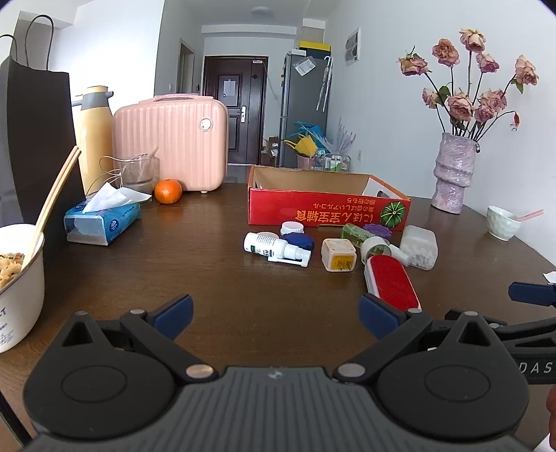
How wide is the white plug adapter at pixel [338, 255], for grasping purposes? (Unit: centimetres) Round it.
5 centimetres.
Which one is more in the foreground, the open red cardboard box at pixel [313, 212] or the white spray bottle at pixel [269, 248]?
The white spray bottle.
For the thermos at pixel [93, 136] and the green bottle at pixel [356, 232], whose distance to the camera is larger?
The thermos.
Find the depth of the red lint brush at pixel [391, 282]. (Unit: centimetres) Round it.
29 centimetres.
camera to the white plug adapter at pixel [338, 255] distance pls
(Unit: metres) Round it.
0.34 metres.
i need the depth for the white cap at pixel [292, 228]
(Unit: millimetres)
442 millimetres.
